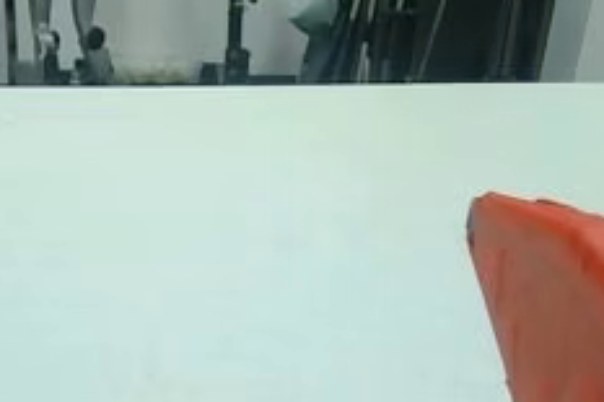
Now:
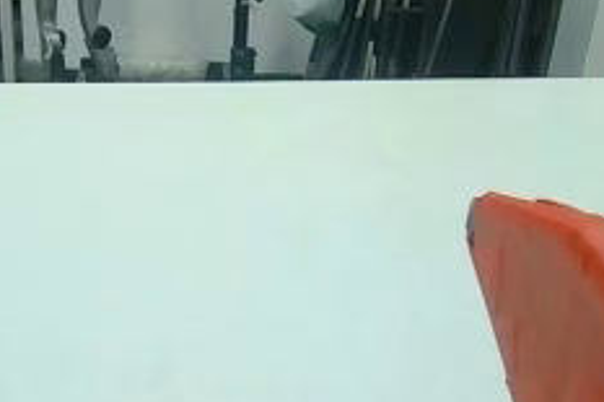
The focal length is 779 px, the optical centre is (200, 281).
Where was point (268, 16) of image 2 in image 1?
[262, 18]
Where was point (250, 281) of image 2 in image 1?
[247, 282]
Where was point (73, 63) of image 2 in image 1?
[67, 64]
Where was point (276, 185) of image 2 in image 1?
[272, 186]
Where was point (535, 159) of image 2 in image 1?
[529, 160]
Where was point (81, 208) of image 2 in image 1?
[78, 210]
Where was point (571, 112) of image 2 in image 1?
[565, 114]
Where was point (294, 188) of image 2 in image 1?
[290, 189]
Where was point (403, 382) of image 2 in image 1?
[400, 383]
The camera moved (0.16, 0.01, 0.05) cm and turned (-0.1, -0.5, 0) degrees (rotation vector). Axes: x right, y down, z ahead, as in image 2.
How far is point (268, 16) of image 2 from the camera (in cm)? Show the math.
Same point in image 1: (262, 18)
Lens distortion: small
Without the rotation = (262, 18) rotated by (0.1, 0.5, 0) degrees = (269, 16)
Disparity in x = 269 - 268 = 1 px, too small to triangulate
Depth: about 276.3 cm
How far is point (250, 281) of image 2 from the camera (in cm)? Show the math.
Same point in image 1: (247, 282)
Lens distortion: small
Without the rotation = (247, 282) rotated by (0.1, 0.5, 0) degrees = (254, 281)
Disparity in x = 254 - 250 = 4 px, too small to triangulate
Depth: about 33.7 cm
